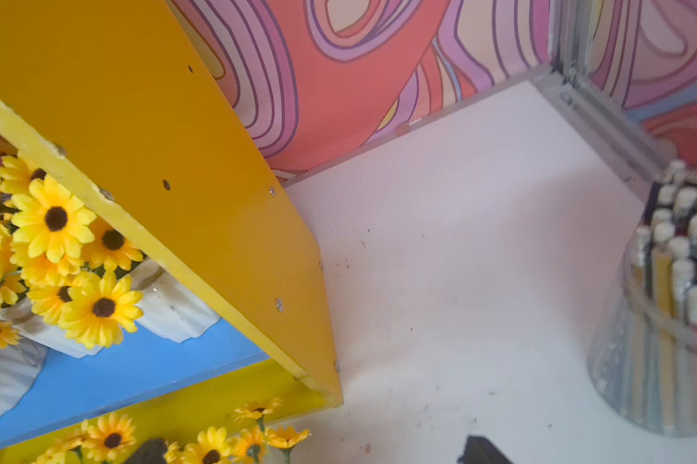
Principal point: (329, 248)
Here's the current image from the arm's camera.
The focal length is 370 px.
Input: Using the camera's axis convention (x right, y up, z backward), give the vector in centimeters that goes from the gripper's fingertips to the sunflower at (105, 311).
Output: [-11.8, 1.8, -10.8]
